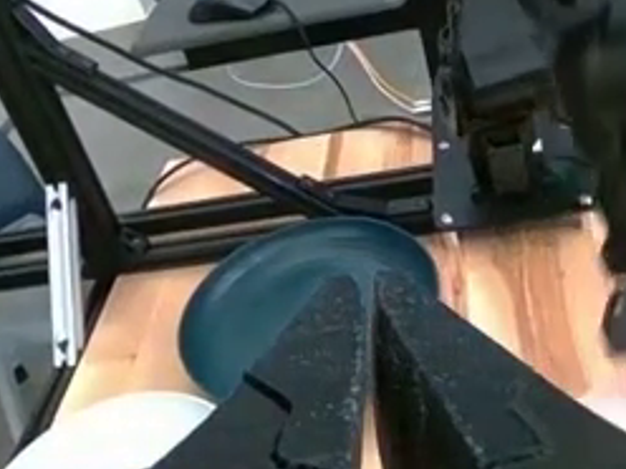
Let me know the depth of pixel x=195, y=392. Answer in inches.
24.1 in
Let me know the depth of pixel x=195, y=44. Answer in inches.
39.9 in
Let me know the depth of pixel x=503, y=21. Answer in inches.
22.2 in
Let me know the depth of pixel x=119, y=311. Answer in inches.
28.1 in
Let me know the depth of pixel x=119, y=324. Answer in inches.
27.6 in
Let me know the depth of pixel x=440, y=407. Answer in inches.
2.8 in
